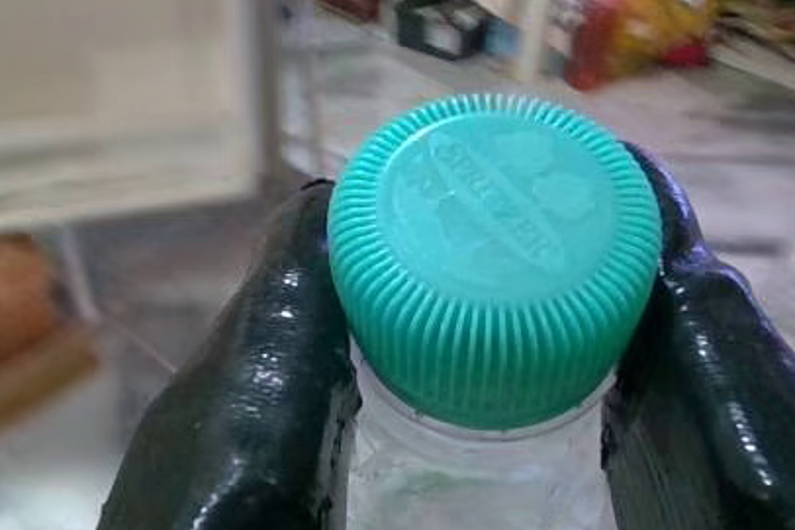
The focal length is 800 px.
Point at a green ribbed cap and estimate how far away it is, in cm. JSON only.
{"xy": [496, 221], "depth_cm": 7.3}
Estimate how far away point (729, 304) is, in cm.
6.8
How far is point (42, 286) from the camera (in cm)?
101.2
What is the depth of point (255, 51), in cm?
91.3
